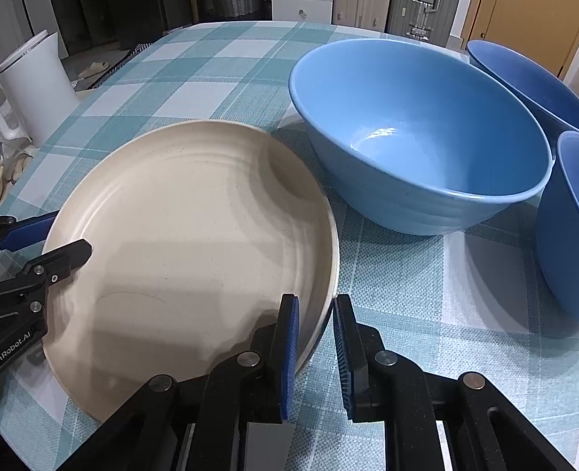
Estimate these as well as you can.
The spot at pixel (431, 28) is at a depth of 1.20 meters.
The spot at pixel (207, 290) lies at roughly 0.16 meters from the camera.
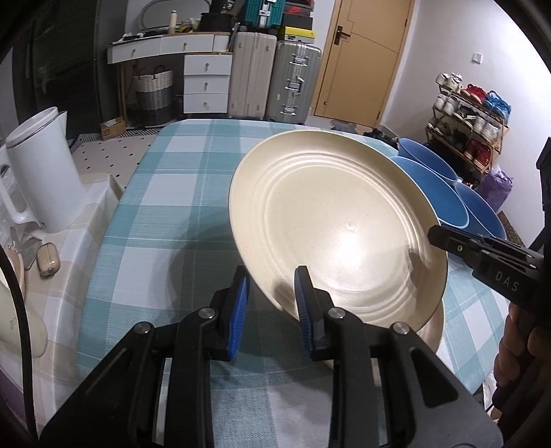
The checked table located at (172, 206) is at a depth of 0.31 meters.
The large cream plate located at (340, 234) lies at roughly 0.18 meters from the camera.
